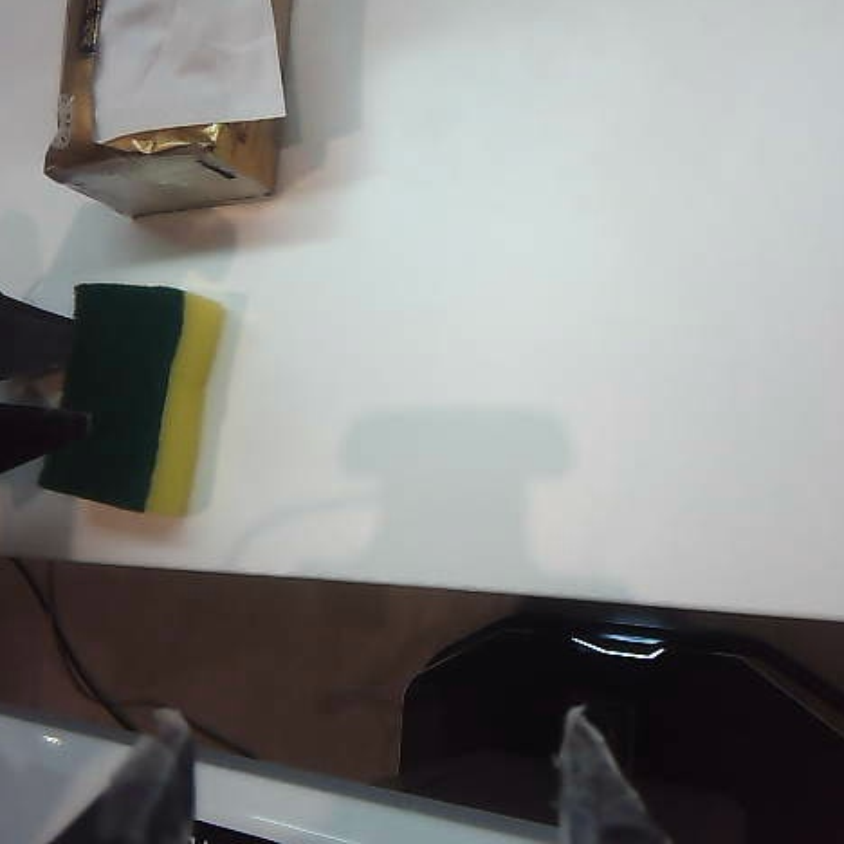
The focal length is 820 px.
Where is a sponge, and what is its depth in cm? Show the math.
Pixel: (145, 339)
Edge pixels: (112, 504), (153, 288)
Span in pixels = √((153 - 112)² + (504 - 288)²) = 220 px
True span ≈ 10.0 cm
Distance = focal length · true span / span in pixels = 820 · 10.0 / 220 = 37.3 cm
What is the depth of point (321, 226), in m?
0.38
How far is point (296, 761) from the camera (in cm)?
133.5
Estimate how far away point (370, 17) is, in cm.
37.6
